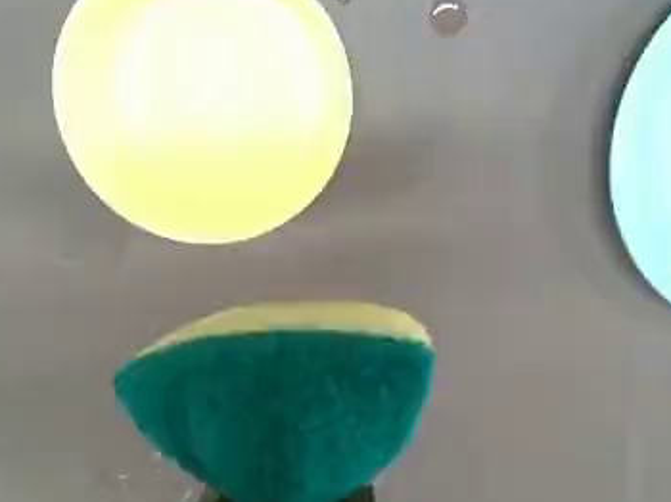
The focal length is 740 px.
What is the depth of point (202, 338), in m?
0.130
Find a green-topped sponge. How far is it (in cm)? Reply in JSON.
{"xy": [284, 403], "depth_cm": 12.7}
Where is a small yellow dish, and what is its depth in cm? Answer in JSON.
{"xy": [204, 73], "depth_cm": 33.0}
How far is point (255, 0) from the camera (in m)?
0.313
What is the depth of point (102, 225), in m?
0.356
